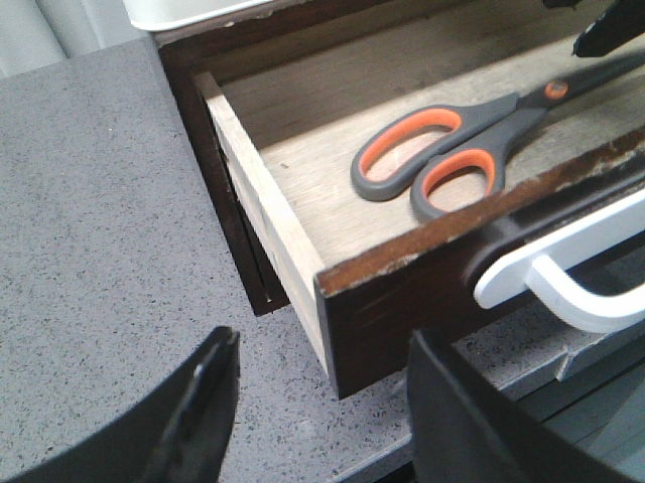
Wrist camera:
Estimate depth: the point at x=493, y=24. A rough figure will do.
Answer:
~35 centimetres
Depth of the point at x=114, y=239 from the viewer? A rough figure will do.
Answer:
~43 centimetres
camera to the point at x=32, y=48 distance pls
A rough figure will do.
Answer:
~63 centimetres
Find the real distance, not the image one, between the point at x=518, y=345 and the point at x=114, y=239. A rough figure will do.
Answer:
~33 centimetres
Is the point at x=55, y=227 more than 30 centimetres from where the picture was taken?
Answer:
Yes
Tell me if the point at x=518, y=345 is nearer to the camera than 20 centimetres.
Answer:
No
